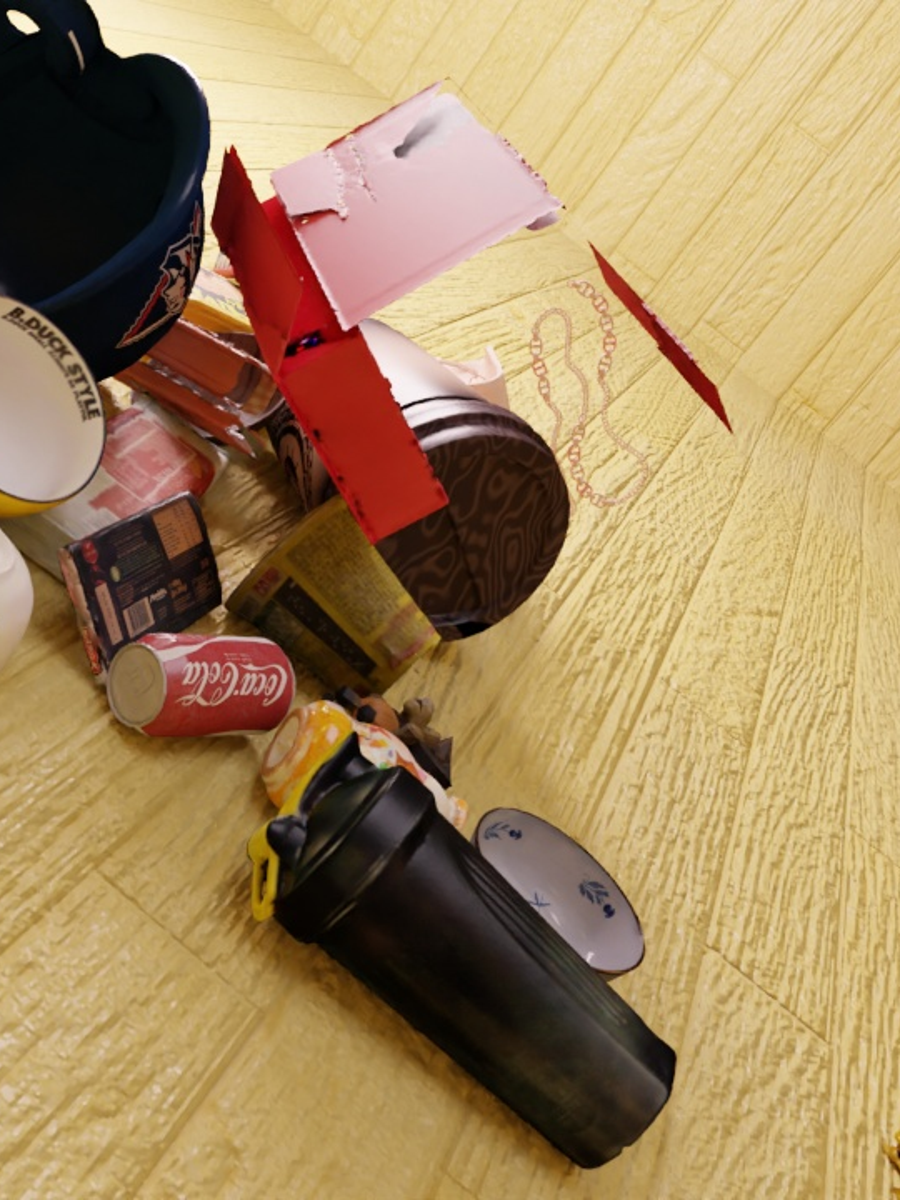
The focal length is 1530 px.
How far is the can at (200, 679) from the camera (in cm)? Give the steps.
Endpoints: (103, 682), (296, 682)
Real span ≈ 10.1 cm
Apparent span = 296 - 103 = 193 px
Distance from the camera = focal length · real span / apparent span = 1530 · 10.1 / 193 = 80.1 cm
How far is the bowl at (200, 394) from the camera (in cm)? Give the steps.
Endpoints: (128, 367), (256, 448)
Real span ≈ 10.9 cm
Apparent span = √((256 - 128)² + (448 - 367)²) = 151 px
Distance from the camera = focal length · real span / apparent span = 1530 · 10.9 / 151 = 110.4 cm
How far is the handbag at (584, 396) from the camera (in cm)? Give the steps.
Endpoints: (569, 284), (623, 506)
Real span ≈ 18.2 cm
Apparent span = √((623 - 569)² + (506 - 284)²) = 228 px
Distance from the camera = focal length · real span / apparent span = 1530 · 18.2 / 228 = 122.1 cm
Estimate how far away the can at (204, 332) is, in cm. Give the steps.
Endpoints: (177, 322), (279, 397)
Real span ≈ 9.9 cm
Apparent span = √((279 - 177)² + (397 - 322)²) = 127 px
Distance from the camera = focal length · real span / apparent span = 1530 · 9.9 / 127 = 119.3 cm
